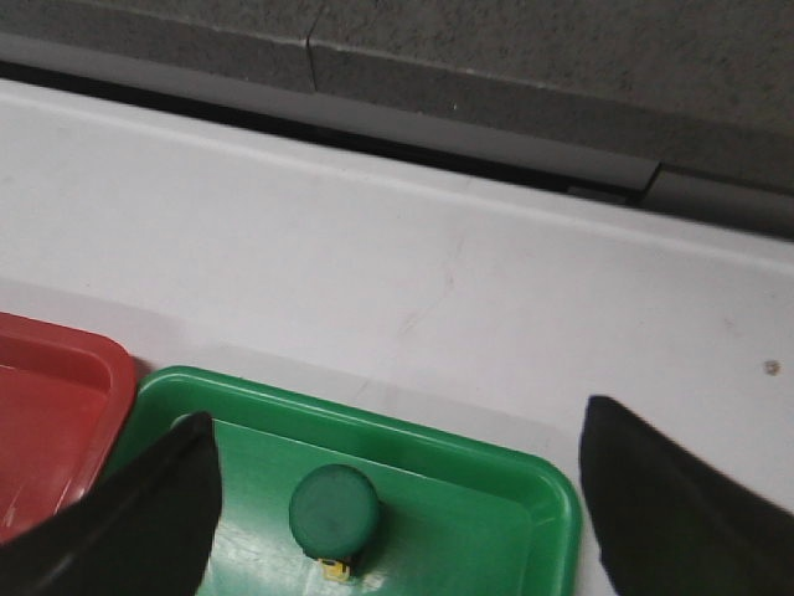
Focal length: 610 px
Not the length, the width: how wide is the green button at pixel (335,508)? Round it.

Best guess: 0.04 metres.

